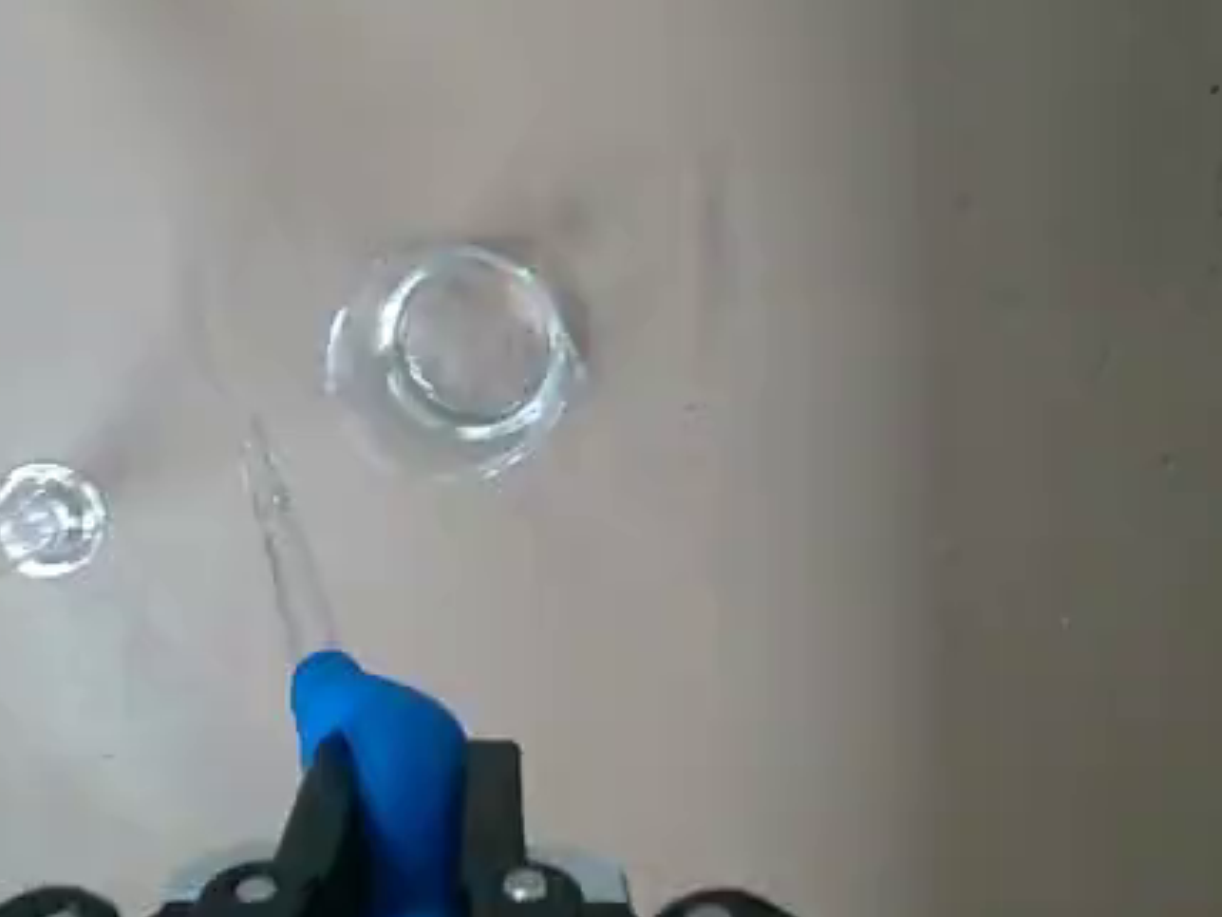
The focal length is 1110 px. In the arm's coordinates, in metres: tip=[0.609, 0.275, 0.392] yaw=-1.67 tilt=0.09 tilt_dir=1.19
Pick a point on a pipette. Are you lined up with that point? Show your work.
Pipette: at (340, 670)
Spot straight below the gripper: (422, 792)
Gap right in the image ~ -0.013 m
Gap up in the image ~ 0.016 m
Image right, in the arm's axes = (cos(yaw), sin(yaw)) = (cos(-1.67), sin(-1.67)) = (-0.099, -0.995)
Image up, in the arm's axes = (-sin(yaw), cos(yaw)) = (0.995, -0.099)
Move = gap right * image right + gap up * image up = -0.013 * (-0.099, -0.995) + 0.016 * (0.995, -0.099) = (0.017, 0.011) m
New position = tip + move = (0.609, 0.275) + (0.017, 0.011) = (0.626, 0.286) m
Length of the move = sqrt(0.017**2 + 0.011**2) = 0.02025 m
Lined up (within 0.02 m)? 0.02025 >= 0.02, so no
